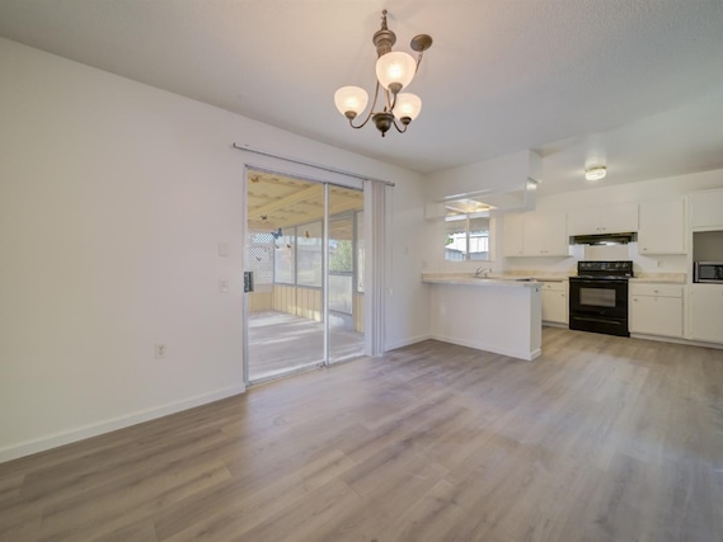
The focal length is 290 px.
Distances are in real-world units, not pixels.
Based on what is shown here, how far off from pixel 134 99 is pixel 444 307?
4.52 m

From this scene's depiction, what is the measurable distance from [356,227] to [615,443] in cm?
392

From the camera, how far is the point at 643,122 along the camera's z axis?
2.97 meters

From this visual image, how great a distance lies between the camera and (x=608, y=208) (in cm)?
533

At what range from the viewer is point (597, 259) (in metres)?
5.62

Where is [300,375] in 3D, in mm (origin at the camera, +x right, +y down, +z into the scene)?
(-711, 1213, 3377)

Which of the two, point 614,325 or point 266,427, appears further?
point 614,325

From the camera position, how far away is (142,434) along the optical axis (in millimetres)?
2191

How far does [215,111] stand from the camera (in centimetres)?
272

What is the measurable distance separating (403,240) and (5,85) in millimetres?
4062

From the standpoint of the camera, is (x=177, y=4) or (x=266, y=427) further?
(x=266, y=427)

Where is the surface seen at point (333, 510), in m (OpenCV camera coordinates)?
(-0.15, 1.25, 1.51)

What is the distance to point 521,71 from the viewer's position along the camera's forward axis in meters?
2.17

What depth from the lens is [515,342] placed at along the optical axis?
12.9ft

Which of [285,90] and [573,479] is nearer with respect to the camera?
[573,479]

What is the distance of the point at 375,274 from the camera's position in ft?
13.4

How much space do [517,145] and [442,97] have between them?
1598mm

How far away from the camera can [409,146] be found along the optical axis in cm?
362

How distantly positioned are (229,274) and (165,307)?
1.94 ft

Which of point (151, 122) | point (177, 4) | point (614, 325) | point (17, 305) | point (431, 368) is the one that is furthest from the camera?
point (614, 325)

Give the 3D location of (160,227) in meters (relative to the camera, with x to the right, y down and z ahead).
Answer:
(-1.69, -0.37, 2.45)

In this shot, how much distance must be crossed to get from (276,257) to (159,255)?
1573 millimetres

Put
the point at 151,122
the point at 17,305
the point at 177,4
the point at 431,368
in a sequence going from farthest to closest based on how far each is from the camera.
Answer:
1. the point at 431,368
2. the point at 151,122
3. the point at 17,305
4. the point at 177,4
